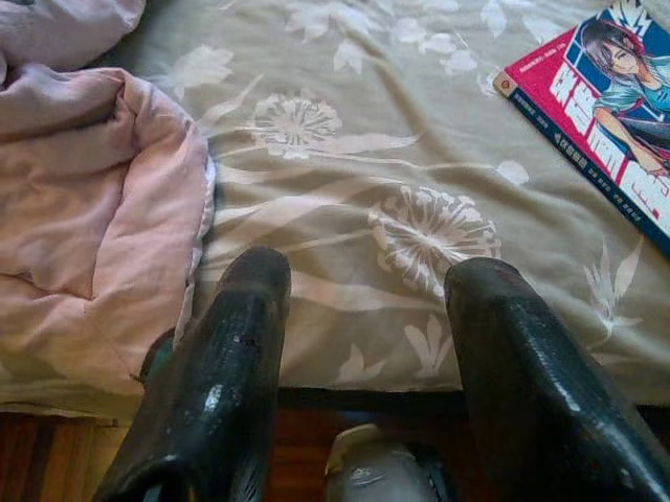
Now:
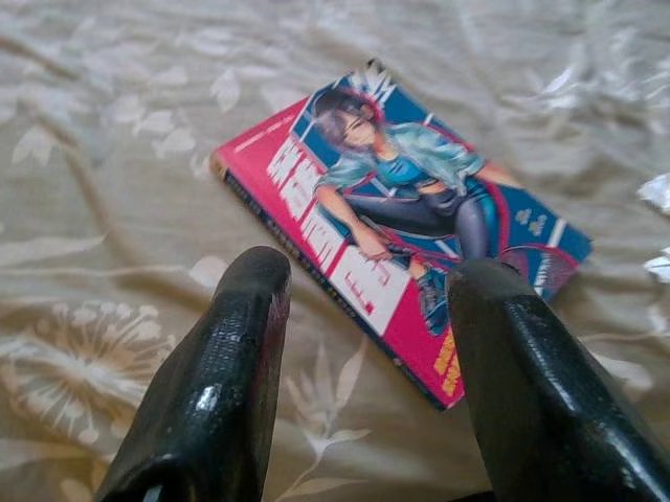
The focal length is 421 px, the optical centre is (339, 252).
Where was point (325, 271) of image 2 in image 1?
[614, 179]
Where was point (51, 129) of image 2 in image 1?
[357, 43]
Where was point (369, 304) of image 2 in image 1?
[655, 211]
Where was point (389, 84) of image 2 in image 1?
[646, 18]
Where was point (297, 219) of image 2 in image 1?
[583, 134]
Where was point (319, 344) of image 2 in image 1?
[603, 243]
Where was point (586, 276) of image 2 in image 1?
out of view
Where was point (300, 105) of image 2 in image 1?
[570, 33]
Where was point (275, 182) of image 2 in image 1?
[559, 101]
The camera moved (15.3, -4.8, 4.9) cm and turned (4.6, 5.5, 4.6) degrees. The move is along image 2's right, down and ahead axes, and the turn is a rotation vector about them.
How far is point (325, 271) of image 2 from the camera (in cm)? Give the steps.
Same point in image 1: (614, 179)
Lens distortion: small
With the camera's turn undone = (614, 179) rotated by (-4.6, -5.5, -4.6) degrees = (552, 198)
Parallax in x = 552 - 325 = 227 px
Pixels from centre = 552 - 339 = 213 px
Depth = (focal length × move right - pixels from centre × move ahead) / parallax = (421 × 15.3 - 213 × 4.9) / 227 = (6441.3 - 1043.7) / 227 = 5397.6 / 227 = 23.8 cm
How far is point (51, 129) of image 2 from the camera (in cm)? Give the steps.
Same point in image 1: (357, 43)
Lens distortion: small
With the camera's turn undone = (357, 43) rotated by (-4.6, -5.5, -4.6) degrees = (302, 84)
Parallax in x = 302 - 51 = 251 px
Pixels from centre = 302 - 339 = -37 px
Depth = (focal length × move right - pixels from centre × move ahead) / parallax = (421 × 15.3 - (-37) × 4.9) / 251 = (6441.3 - (-181.3)) / 251 = 6622.6 / 251 = 26.4 cm
